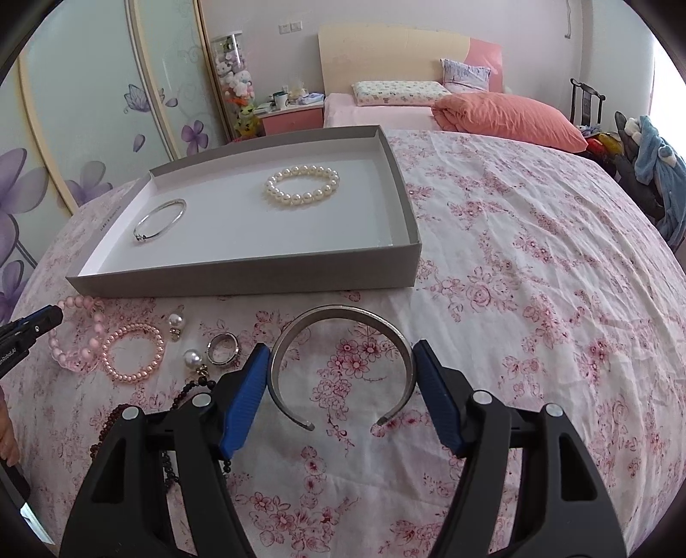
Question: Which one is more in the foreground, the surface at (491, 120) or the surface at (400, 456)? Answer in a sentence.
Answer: Between the surface at (400, 456) and the surface at (491, 120), the nearer to the camera turns out to be the surface at (400, 456).

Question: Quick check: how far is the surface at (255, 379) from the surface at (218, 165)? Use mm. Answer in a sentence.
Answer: The surface at (255, 379) and the surface at (218, 165) are 293 millimeters apart.

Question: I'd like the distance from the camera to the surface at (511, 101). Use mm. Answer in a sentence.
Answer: The surface at (511, 101) appears at a camera distance of 807 millimeters.

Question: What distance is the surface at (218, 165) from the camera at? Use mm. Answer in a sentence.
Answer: From the viewpoint of this photo, the surface at (218, 165) is 288 millimeters away.

